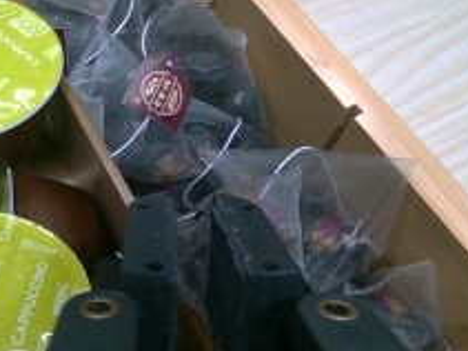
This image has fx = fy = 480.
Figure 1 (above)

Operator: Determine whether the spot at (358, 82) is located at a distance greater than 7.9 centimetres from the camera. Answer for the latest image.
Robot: Yes.
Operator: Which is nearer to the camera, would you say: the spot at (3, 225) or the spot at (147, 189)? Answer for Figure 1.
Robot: The spot at (3, 225).
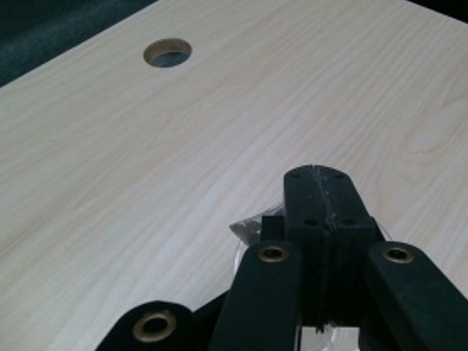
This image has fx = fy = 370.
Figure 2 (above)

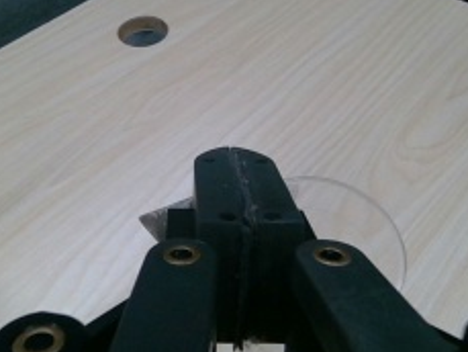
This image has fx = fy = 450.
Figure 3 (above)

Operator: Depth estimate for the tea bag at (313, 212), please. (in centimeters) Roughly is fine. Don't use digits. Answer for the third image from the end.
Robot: Fourteen centimetres.
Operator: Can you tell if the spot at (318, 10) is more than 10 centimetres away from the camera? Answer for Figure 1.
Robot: Yes.
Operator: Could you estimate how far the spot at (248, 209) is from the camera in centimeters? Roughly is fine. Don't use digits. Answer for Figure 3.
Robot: Nine centimetres.
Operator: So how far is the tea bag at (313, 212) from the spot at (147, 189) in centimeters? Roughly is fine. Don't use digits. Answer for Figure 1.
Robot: Five centimetres.
